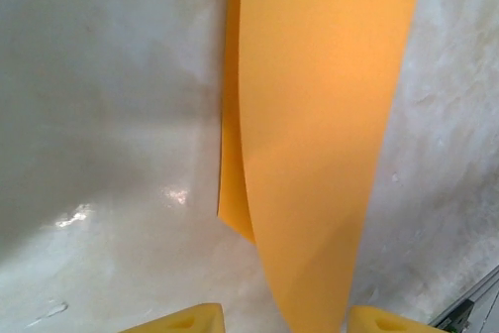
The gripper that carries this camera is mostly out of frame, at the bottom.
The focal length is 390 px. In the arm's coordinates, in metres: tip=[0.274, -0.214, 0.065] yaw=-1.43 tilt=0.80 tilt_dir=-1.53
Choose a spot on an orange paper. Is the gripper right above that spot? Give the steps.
Orange paper: at (321, 10)
Where the gripper would land: (168, 229)
Offset right in the picture ≈ 0.065 m
Offset up in the picture ≈ 0.060 m
Picture right, in the arm's axes = (cos(yaw), sin(yaw)) = (cos(-1.43), sin(-1.43)) = (0.140, -0.990)
Picture up, in the arm's axes = (-sin(yaw), cos(yaw)) = (0.990, 0.140)
Move = offset right · picture right + offset up · picture up = 0.065 · (0.140, -0.990) + 0.060 · (0.990, 0.140) = (0.068, -0.056) m
New position = tip + move = (0.274, -0.214) + (0.068, -0.056) = (0.342, -0.270) m
Length of the move = √(0.068² + (-0.056)²) = 0.088 m
Lined up (within 0.02 m)? 0.088 ≥ 0.02, so no
